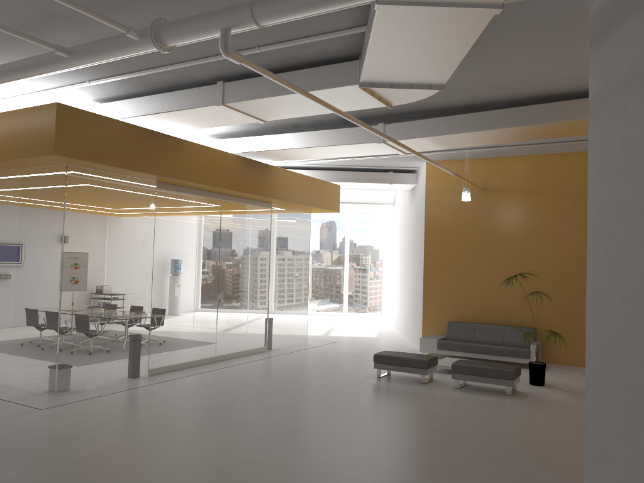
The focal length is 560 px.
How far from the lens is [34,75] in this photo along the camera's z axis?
616 cm

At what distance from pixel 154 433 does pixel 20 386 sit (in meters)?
3.19

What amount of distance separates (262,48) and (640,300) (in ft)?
15.5

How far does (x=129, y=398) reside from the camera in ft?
25.8

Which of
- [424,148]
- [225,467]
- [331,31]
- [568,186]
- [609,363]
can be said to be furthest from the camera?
[568,186]

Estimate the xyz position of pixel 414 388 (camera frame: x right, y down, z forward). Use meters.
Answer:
(1.51, 2.39, 9.06)

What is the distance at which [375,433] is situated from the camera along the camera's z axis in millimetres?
6566

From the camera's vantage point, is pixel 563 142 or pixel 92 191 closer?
pixel 92 191

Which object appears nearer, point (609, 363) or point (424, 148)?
point (609, 363)

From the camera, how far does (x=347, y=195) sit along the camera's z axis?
20613 mm

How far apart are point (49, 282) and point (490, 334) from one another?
28.4 feet

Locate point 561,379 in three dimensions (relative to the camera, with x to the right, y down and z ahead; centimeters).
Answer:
(437, 252, 1017)

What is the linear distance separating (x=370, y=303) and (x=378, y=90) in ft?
49.7

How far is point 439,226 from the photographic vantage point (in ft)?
43.2

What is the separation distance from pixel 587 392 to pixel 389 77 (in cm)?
384

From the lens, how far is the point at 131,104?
849 cm

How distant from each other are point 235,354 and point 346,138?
4.95 metres

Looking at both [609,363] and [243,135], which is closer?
[609,363]

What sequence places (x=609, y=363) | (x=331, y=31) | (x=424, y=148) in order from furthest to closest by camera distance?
1. (x=424, y=148)
2. (x=331, y=31)
3. (x=609, y=363)

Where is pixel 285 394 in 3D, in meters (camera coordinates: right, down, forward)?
(-0.55, 2.30, 8.36)

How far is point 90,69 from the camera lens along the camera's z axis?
24.7 feet

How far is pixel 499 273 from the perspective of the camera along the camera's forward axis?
1244 cm

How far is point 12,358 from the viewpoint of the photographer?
8.36 m
